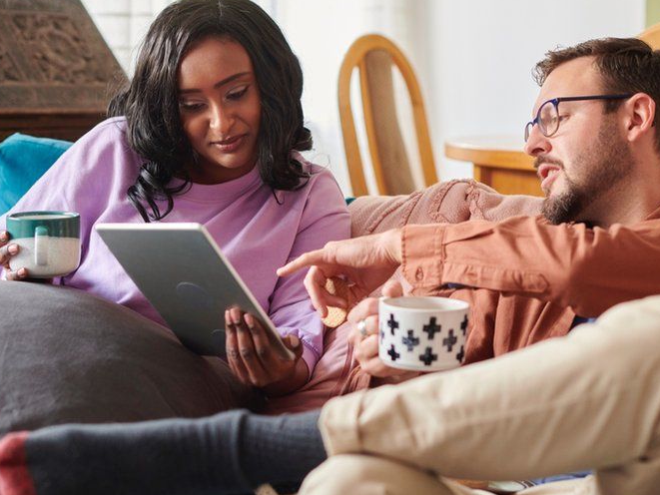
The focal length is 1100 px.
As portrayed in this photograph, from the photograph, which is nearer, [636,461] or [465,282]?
[636,461]

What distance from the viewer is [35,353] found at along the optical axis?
1402 millimetres

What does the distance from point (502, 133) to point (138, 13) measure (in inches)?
65.7

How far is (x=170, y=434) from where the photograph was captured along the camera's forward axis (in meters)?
1.16

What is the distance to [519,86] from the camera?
466 cm

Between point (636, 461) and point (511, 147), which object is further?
point (511, 147)

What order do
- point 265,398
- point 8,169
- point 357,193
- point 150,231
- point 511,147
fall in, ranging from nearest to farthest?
point 150,231
point 265,398
point 8,169
point 511,147
point 357,193

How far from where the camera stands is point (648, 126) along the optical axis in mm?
1648

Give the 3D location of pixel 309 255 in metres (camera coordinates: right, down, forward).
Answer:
(-0.03, 0.01, 1.54)

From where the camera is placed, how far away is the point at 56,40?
10.3 ft

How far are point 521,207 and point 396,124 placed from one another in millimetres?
1691

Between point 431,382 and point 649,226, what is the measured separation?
48cm

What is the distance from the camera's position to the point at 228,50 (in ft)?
6.03

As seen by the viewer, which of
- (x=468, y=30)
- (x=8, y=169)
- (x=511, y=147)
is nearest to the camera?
(x=8, y=169)

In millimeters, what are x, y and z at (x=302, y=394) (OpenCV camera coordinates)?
(-43, 228, 1696)

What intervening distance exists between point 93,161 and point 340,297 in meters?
0.57

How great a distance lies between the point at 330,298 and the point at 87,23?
6.41 feet

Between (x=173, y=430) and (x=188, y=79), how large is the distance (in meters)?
0.82

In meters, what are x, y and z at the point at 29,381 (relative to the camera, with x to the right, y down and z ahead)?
(-0.37, 0.17, 1.36)

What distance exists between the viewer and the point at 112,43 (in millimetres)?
4099

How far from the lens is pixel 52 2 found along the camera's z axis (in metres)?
3.20

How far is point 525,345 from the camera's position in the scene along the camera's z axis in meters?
1.59

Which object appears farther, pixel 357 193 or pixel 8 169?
pixel 357 193
